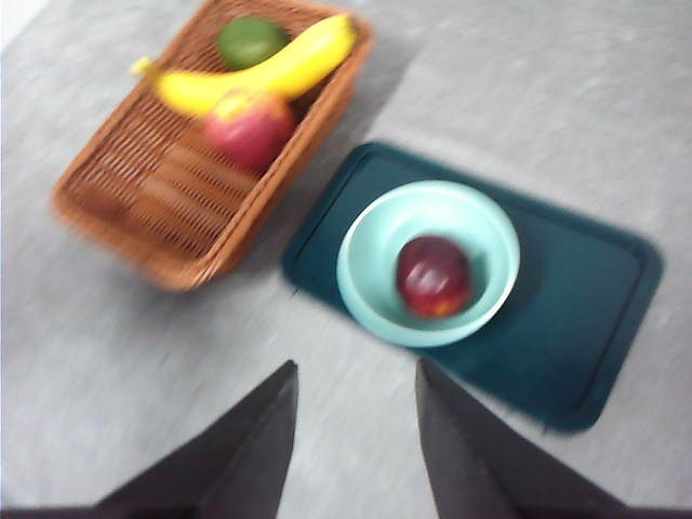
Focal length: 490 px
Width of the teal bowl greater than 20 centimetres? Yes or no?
No
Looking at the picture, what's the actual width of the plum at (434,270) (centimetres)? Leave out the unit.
5.2
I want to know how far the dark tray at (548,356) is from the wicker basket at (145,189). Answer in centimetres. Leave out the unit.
39.3
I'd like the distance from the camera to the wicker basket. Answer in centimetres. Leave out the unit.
48.1
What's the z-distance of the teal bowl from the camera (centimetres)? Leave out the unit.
37.6
